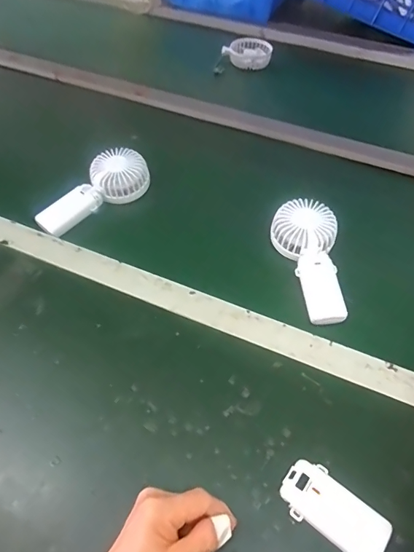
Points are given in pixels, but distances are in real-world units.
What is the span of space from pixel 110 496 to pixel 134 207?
20.20 inches

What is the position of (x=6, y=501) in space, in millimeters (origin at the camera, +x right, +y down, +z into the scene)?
(-184, 207, 378)

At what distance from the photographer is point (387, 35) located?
0.95 metres

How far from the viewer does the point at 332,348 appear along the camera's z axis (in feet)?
1.54

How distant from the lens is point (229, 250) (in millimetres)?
846

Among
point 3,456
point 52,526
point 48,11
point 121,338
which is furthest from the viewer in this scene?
point 48,11

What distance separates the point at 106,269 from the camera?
534 millimetres

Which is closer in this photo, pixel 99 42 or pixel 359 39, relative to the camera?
pixel 359 39

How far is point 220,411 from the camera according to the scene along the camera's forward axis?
423 millimetres

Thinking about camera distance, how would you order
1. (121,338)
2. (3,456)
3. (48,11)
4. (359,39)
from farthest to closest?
(48,11) → (359,39) → (121,338) → (3,456)

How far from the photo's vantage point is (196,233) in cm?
83.2

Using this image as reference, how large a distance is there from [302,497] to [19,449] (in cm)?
27.4

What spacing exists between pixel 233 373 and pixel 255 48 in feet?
2.57

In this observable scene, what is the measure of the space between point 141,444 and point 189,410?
57mm

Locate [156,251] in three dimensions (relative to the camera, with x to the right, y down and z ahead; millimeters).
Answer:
(-102, -49, 834)

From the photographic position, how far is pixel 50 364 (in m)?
0.46

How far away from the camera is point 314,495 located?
36.5cm

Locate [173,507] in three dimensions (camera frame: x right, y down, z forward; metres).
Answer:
(-0.025, 0.175, 0.312)

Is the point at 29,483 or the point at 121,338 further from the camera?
the point at 121,338

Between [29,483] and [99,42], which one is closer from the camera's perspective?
[29,483]

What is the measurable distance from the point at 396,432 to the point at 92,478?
300 mm

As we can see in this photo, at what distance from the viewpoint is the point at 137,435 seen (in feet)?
1.34

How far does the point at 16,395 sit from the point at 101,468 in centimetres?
12.7
